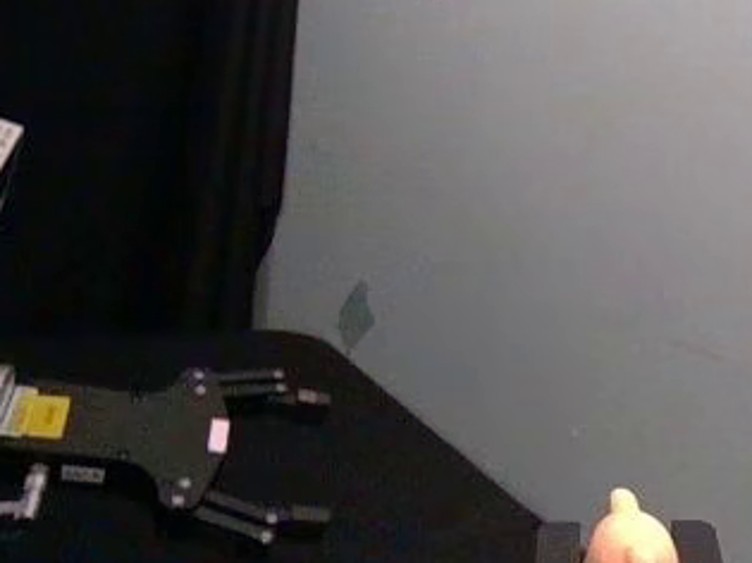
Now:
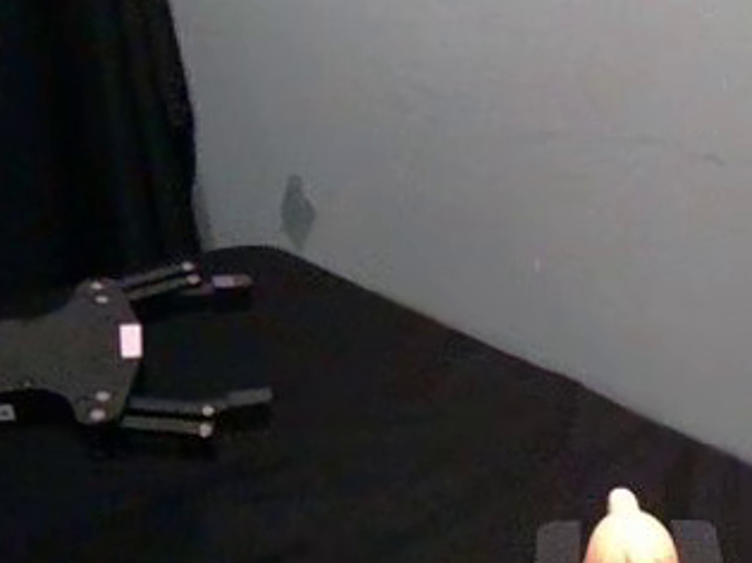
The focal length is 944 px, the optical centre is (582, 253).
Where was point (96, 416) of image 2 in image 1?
[176, 501]
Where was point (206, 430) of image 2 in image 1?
[267, 537]
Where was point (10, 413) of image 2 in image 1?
[100, 477]
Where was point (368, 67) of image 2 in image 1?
[462, 209]
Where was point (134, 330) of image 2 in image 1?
[224, 426]
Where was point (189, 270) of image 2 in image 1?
[279, 378]
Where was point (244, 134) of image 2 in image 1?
[326, 230]
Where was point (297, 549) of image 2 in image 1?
out of view
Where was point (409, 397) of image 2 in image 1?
[426, 527]
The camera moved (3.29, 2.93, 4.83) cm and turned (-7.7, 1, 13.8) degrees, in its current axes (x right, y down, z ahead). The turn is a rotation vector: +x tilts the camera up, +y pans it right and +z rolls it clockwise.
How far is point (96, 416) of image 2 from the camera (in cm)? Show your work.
In image 1: (176, 501)
Lens distortion: small
With the camera's turn undone = (176, 501) rotated by (7.7, -1, -13.8) degrees = (224, 460)
Parallax in x = 224 − 96 = 128 px
Pixels from centre = 224 − 582 = -358 px
Depth = (focal length × move right − pixels from centre × move ahead) / parallax = (944 × 3.29 − (-358) × 4.83) / 128 = (3105.76 − (-1729.14)) / 128 = 4834.9 / 128 = 37.8 cm
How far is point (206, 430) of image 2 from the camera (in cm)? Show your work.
In image 1: (267, 537)
Lens distortion: small
With the camera's turn undone = (267, 537) rotated by (7.7, -1, -13.8) degrees = (320, 471)
Parallax in x = 320 − 206 = 114 px
Pixels from centre = 320 − 582 = -262 px
Depth = (focal length × move right − pixels from centre × move ahead) / parallax = (944 × 3.29 − (-262) × 4.83) / 114 = (3105.76 − (-1265.46)) / 114 = 4371.22 / 114 = 38.3 cm
